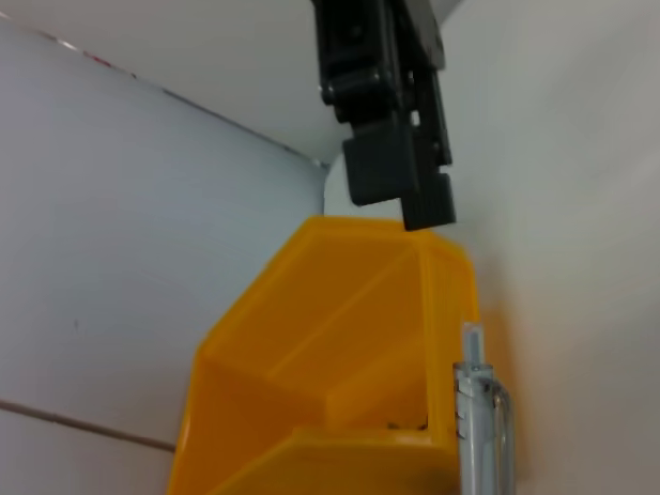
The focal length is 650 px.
- camera range to pixel (x=26, y=289): 49.4 cm.
- closer: pixel (x=630, y=256) or pixel (x=158, y=388): Pixel (x=630, y=256).
- depth to pixel (x=539, y=413): 33.7 cm.
- pixel (x=513, y=55) depth (from camera): 49.4 cm.
- d(pixel (x=70, y=27), pixel (x=34, y=342)): 37.2 cm.
- pixel (x=26, y=289) / pixel (x=539, y=413) distance: 37.6 cm.
- 3D dist pixel (x=513, y=55) to pixel (x=630, y=256): 22.6 cm.
